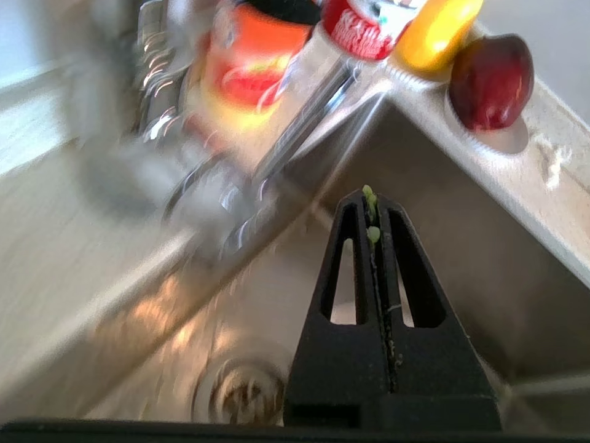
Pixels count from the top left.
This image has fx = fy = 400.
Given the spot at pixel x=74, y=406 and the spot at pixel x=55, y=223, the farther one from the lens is the spot at pixel x=74, y=406.
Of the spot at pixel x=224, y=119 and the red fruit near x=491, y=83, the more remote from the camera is the red fruit near x=491, y=83.
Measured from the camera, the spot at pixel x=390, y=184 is 0.49 m away.
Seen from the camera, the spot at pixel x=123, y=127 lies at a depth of 0.20 m.
